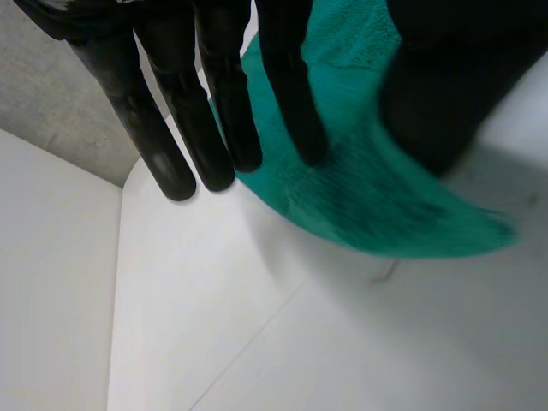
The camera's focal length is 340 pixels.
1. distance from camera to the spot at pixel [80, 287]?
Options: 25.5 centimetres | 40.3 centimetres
40.3 centimetres
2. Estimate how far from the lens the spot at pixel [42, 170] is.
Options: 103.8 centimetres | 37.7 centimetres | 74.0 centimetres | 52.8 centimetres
52.8 centimetres
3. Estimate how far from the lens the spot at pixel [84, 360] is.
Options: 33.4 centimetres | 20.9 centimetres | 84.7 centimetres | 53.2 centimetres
33.4 centimetres
